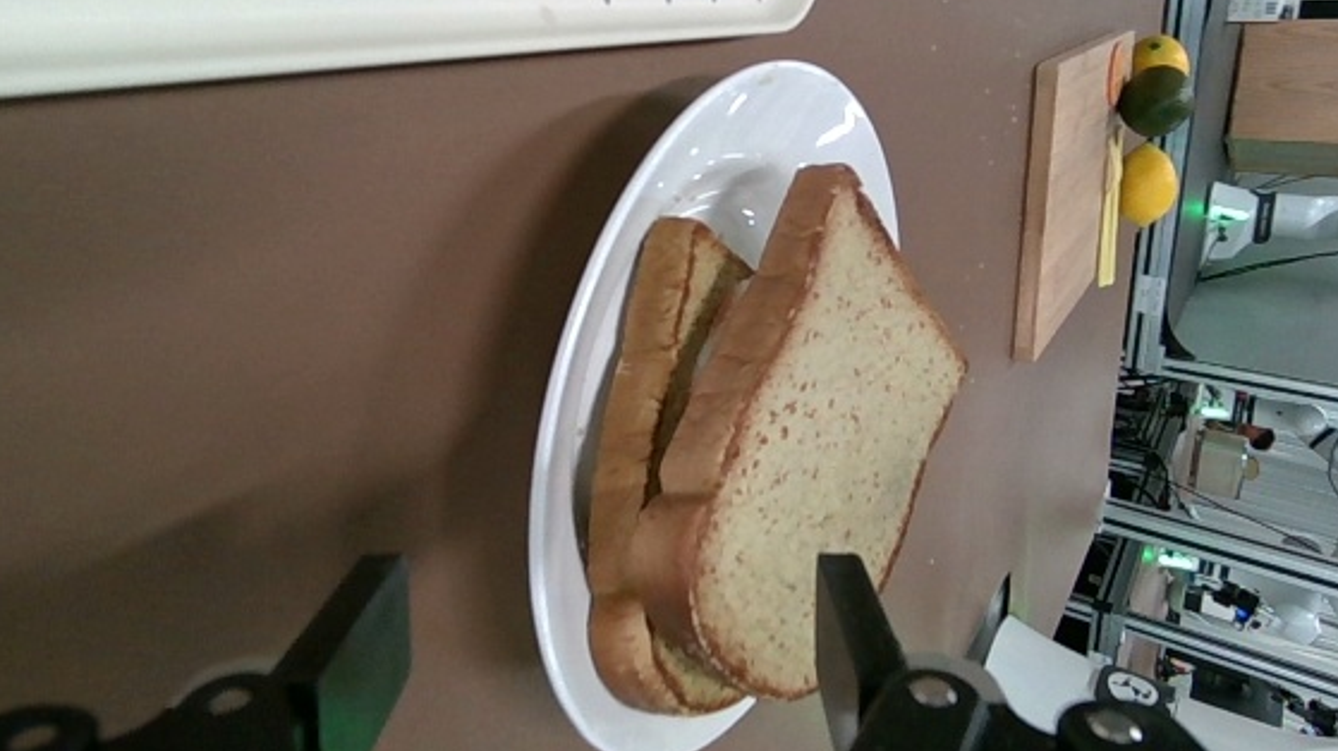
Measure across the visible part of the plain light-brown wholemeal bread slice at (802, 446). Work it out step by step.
Actual size ≈ 13.7 cm
Edges: (715, 667), (887, 236)
Size in the image = sqrt((887 - 715)^2 + (667 - 236)^2) = 464 px
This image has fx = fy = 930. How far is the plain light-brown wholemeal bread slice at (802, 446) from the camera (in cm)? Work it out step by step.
Depth = focal length * actual size / size in the image = 930 * 13.7 / 464 = 27.5 cm
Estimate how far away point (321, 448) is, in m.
0.199
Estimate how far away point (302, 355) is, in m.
0.192
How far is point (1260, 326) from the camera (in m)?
2.119
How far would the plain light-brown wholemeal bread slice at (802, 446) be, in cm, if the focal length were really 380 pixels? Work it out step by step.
Depth = focal length * actual size / size in the image = 380 * 13.7 / 464 = 11.2 cm
